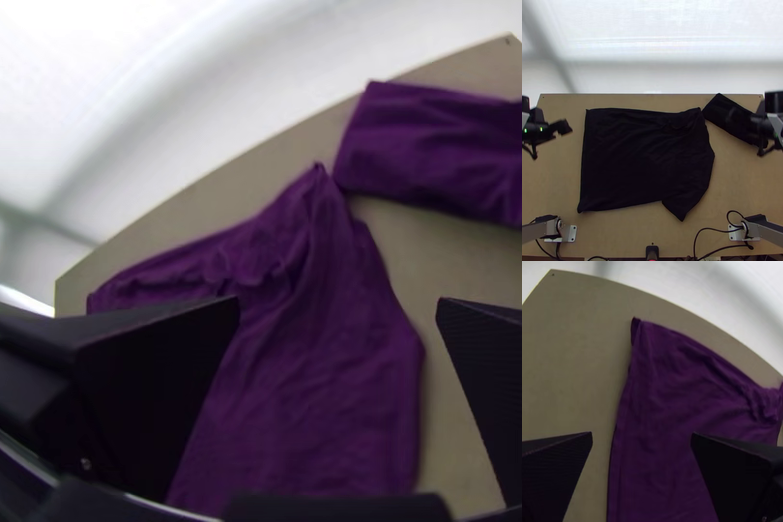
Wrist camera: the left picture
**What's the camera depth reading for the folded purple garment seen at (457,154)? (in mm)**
288

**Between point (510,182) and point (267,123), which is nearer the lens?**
point (510,182)

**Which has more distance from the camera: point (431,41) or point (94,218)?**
point (94,218)

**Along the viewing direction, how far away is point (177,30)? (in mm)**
393

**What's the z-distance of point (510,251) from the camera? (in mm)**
279

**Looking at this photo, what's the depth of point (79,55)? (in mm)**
387

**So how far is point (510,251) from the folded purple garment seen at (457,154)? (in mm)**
122

